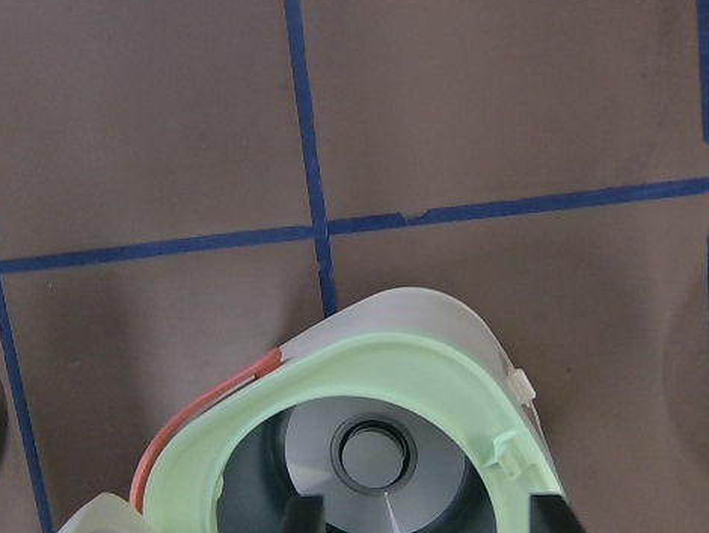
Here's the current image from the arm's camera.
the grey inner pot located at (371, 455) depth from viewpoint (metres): 0.42
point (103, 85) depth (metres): 0.47
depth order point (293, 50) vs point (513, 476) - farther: point (293, 50)
